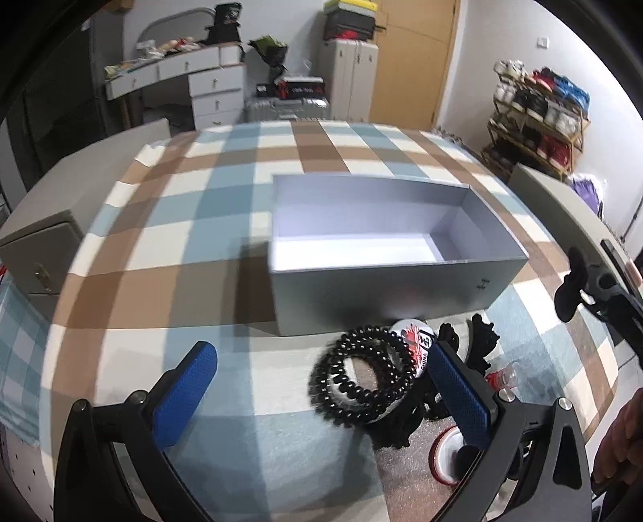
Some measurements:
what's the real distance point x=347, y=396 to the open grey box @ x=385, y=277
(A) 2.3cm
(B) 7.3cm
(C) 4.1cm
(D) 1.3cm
B
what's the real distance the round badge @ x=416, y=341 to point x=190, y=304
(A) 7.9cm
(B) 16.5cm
B
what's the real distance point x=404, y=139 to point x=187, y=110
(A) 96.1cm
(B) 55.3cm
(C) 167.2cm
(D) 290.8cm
C
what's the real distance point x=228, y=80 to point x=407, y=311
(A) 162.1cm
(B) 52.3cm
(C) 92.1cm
A
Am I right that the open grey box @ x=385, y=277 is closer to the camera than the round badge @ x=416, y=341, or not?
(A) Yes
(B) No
A
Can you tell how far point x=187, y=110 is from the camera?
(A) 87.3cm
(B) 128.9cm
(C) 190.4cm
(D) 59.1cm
B
